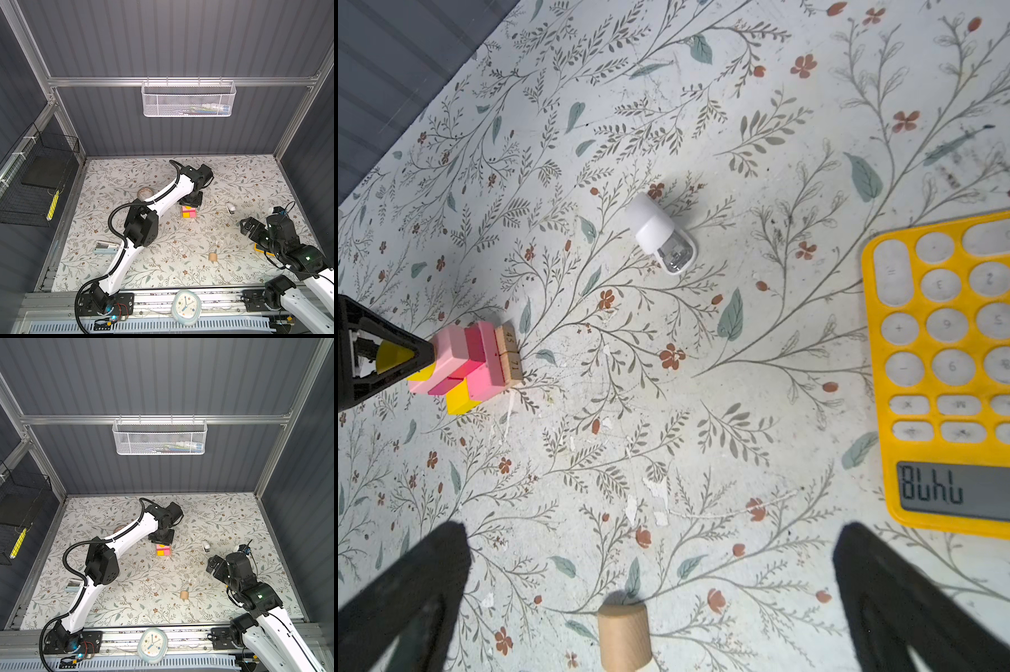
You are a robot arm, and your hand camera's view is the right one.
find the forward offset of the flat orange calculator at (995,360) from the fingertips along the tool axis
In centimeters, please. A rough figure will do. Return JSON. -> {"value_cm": 8}
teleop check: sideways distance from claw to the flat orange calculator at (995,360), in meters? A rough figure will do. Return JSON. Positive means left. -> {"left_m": -0.16}
